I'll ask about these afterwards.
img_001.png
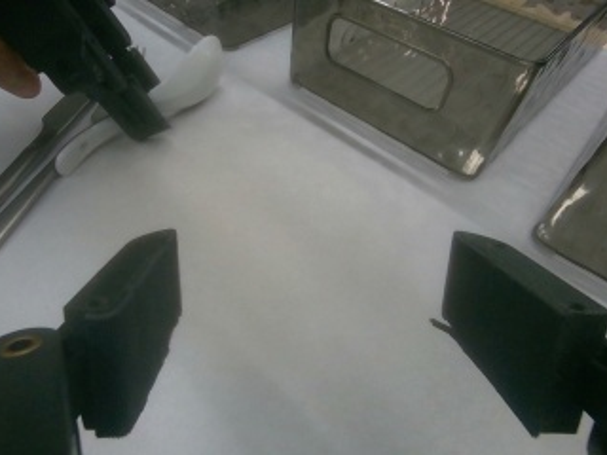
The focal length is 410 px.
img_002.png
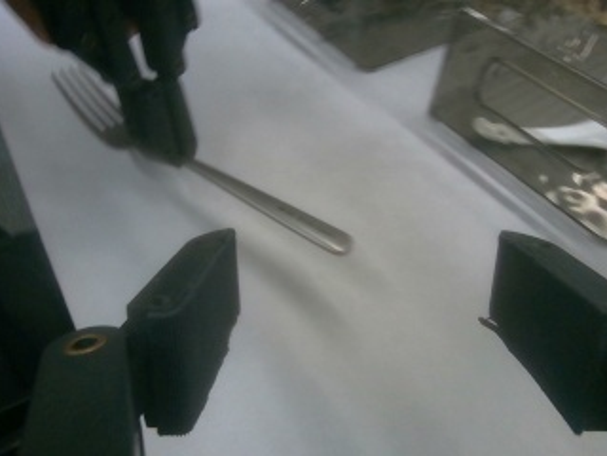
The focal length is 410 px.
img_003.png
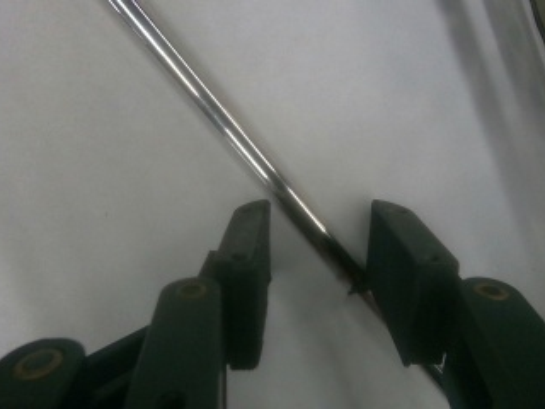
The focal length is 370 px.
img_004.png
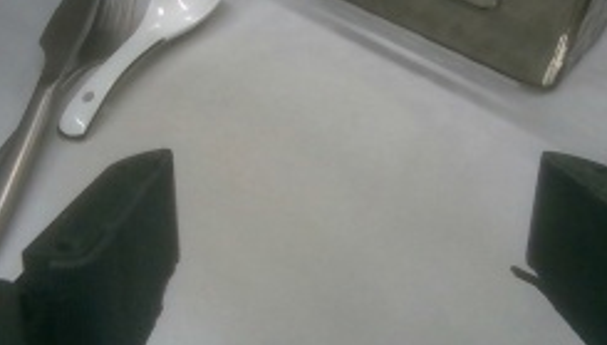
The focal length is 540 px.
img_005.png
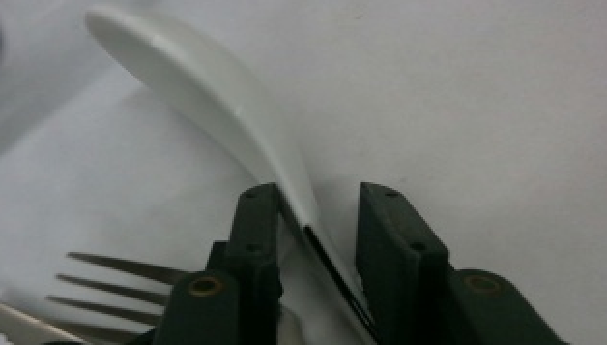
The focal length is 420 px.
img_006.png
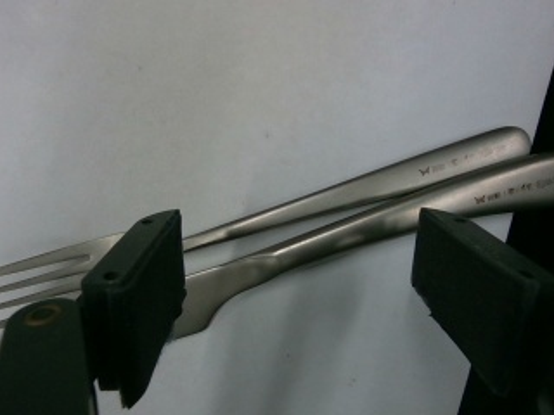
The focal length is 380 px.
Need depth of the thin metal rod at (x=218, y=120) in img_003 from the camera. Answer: About 107 mm.
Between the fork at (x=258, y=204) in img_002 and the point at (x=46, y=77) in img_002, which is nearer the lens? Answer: The fork at (x=258, y=204) in img_002.
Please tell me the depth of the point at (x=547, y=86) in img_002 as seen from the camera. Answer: About 209 mm.
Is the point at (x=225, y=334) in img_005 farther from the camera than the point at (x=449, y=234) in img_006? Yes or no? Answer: No.
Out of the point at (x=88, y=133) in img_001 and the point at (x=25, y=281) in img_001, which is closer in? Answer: The point at (x=25, y=281) in img_001.
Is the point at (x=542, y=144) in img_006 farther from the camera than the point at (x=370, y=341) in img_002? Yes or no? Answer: No.
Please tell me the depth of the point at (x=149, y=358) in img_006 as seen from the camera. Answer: About 75 mm.
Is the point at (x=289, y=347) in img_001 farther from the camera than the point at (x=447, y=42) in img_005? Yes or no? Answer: Yes.
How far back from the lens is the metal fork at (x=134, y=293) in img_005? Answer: About 111 mm.
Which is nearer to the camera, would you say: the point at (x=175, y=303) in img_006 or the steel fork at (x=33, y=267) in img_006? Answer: The point at (x=175, y=303) in img_006.
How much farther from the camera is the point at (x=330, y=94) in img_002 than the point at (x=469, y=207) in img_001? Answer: 62 mm.
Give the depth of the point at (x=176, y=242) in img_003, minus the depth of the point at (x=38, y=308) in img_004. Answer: 45 mm.
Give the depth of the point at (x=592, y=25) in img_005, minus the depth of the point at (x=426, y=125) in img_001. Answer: -133 mm.
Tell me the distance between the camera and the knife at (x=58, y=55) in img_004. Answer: About 270 mm.
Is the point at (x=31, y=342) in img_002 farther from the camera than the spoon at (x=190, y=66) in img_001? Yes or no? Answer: No.
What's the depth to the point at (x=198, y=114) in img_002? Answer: About 282 mm.
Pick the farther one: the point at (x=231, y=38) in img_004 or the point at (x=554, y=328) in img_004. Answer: The point at (x=231, y=38) in img_004.
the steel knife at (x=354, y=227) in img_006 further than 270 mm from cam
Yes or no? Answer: No.
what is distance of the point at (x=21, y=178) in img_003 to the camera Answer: About 110 mm.
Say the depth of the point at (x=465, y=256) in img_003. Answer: About 109 mm.
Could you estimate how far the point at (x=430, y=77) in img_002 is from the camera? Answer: About 320 mm.
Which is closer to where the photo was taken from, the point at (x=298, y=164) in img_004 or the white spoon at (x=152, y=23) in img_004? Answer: The point at (x=298, y=164) in img_004.
